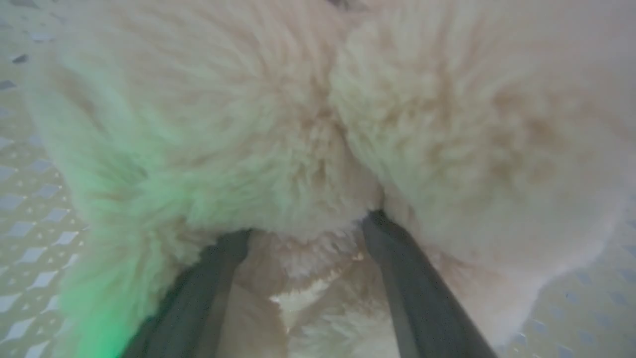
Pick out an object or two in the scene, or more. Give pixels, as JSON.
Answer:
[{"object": "plush laundry", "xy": [318, 124]}]

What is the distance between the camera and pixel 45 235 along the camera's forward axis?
116 mm

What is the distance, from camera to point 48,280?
114 mm

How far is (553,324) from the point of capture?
0.636 ft

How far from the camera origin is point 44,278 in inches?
4.43

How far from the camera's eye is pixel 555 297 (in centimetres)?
19.0

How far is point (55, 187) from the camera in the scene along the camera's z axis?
0.404ft
